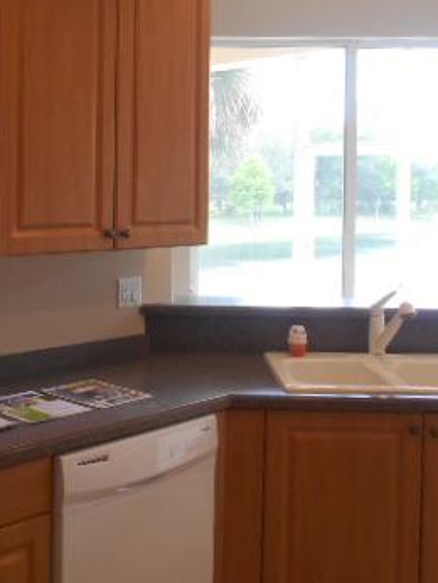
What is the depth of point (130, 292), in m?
3.085
